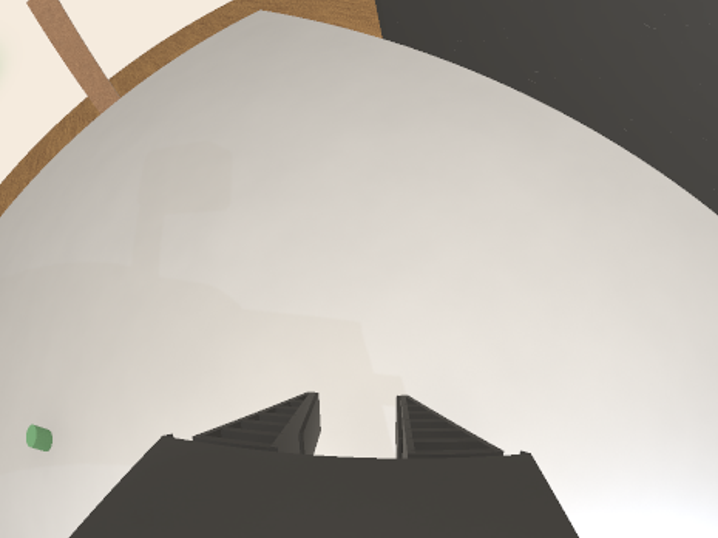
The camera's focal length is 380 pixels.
Query: I want to know how far the cap @ <39, 438> is from the camera.
Options: 18 cm | 48 cm | 29 cm
Result: 18 cm
Query: Compare point <235, 177> with point <578, 246>: which one is closer to the camera?
Options: point <578, 246> | point <235, 177>
Result: point <578, 246>
Query: Does point <550, 231> or point <47, 308> sit farther from the camera?
Options: point <47, 308> | point <550, 231>
Result: point <47, 308>
Query: between point <640, 59> and point <709, 300> which is further from camera
Options: point <640, 59> | point <709, 300>
Result: point <640, 59>
